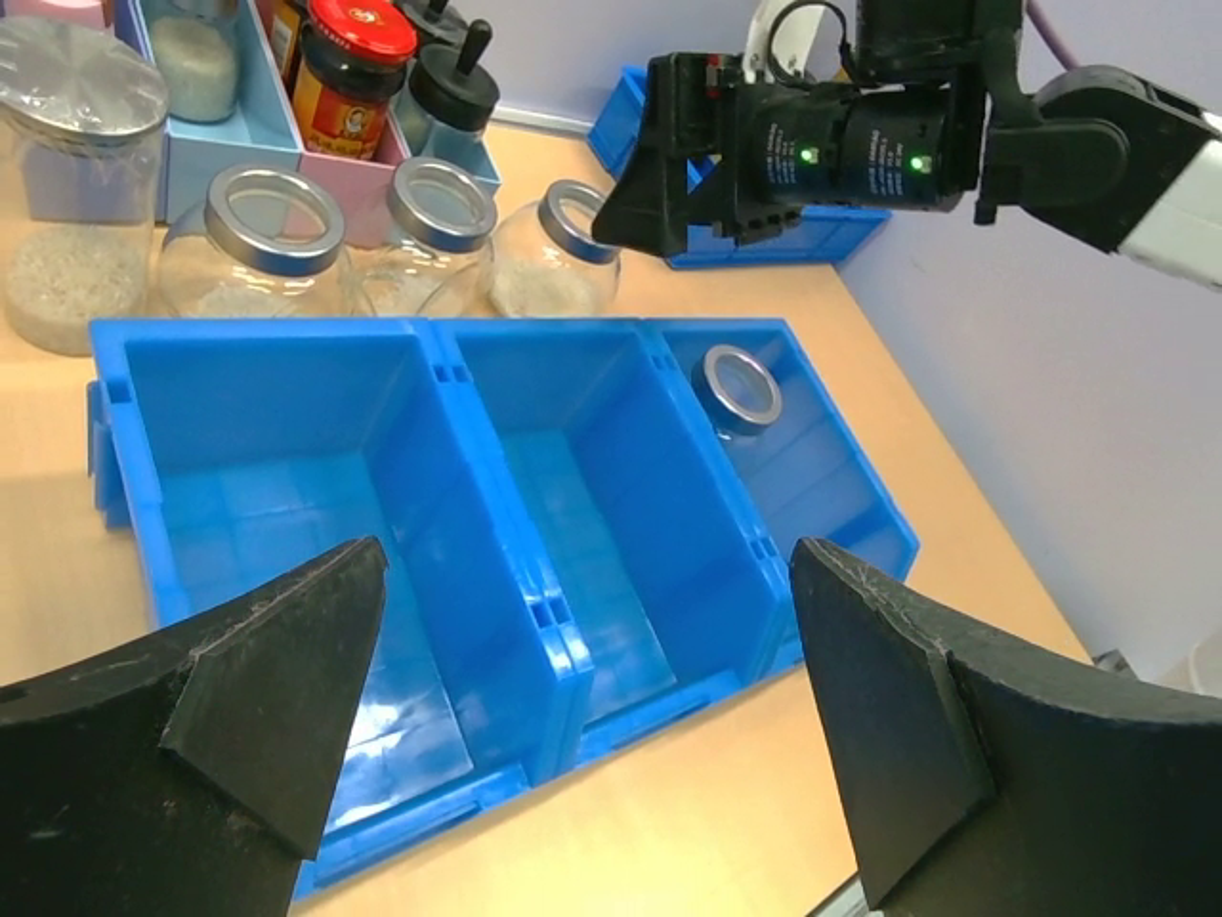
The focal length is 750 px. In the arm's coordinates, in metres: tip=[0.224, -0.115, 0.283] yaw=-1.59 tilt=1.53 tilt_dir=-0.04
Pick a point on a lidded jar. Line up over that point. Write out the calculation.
Lidded jar: at (73, 163)
Going straight down, the gripper lands at: (309, 817)
Error right in the image ≈ -0.171 m
Error up in the image ≈ 0.212 m
Image right, in the arm's axes = (cos(yaw), sin(yaw)) = (cos(-1.59), sin(-1.59)) = (-0.019, -1.000)
Image up, in the arm's axes = (-sin(yaw), cos(yaw)) = (1.000, -0.019)
Move = error right · image right + error up · image up = -0.171 · (-0.019, -1.000) + 0.212 · (1.000, -0.019) = (0.215, 0.167) m
New position = tip + move = (0.224, -0.115) + (0.215, 0.167) = (0.439, 0.052) m
Length of the move = √(0.215² + 0.167²) = 0.272 m
Lined up before moving (within 0.02 m)? 0.272 ≥ 0.02, so no
